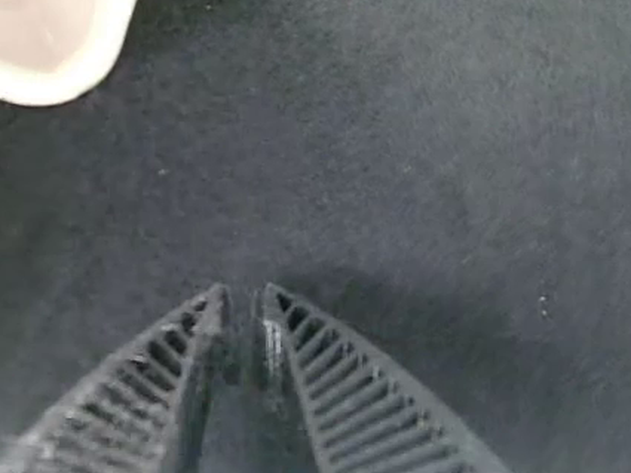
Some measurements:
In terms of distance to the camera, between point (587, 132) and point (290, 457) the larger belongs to point (587, 132).
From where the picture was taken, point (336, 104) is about 5.8in away.
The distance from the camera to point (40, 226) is 5.3in.
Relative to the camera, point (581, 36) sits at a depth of 6.3in.
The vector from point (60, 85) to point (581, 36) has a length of 4.6in.
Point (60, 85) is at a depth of 5.4in.
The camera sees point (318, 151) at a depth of 5.7in.
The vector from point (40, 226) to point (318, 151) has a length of 2.3in.
